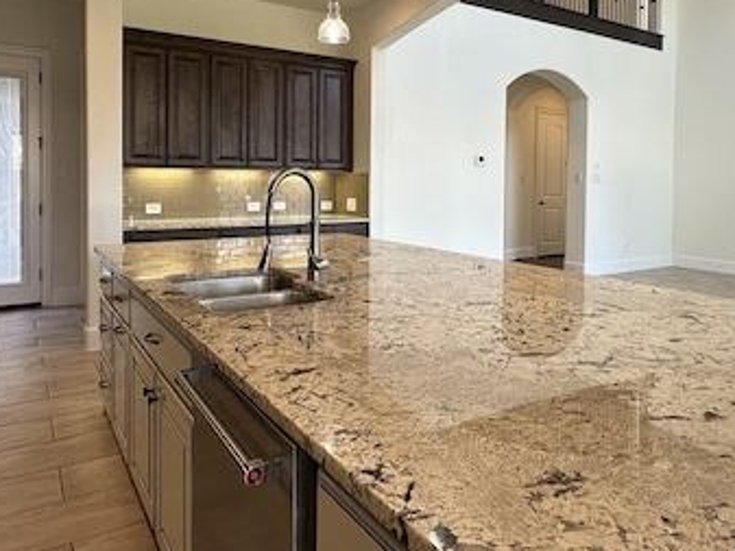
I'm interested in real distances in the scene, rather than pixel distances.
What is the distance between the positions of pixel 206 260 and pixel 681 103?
25.5 feet

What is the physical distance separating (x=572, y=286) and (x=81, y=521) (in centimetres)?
195

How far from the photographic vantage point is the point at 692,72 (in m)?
7.48

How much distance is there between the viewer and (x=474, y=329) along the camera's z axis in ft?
4.33

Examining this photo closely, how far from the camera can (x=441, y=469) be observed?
71cm

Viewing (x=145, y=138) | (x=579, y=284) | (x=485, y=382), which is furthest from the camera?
(x=145, y=138)

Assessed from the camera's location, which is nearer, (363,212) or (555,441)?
(555,441)

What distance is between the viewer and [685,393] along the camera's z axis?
95 cm

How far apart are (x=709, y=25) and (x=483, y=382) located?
8.37m

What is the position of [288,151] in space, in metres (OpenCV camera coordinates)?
(-0.72, -1.18, 5.11)

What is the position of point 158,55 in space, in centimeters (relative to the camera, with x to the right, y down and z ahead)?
(-169, -181, 437)

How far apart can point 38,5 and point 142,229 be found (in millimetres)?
2579

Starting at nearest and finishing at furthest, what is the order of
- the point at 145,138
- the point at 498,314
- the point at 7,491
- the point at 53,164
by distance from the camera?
the point at 498,314 → the point at 7,491 → the point at 145,138 → the point at 53,164

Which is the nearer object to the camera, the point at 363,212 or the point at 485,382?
the point at 485,382

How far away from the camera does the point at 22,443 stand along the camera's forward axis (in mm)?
2797

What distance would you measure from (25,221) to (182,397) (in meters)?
4.80

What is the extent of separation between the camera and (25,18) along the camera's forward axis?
4.92m

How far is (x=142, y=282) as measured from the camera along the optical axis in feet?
6.19

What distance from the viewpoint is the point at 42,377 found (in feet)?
11.9

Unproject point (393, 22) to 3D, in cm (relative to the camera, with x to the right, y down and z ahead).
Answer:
(23, -223, 466)

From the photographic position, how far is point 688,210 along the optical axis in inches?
308

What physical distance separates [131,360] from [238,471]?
1.24 m

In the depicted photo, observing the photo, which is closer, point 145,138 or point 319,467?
point 319,467
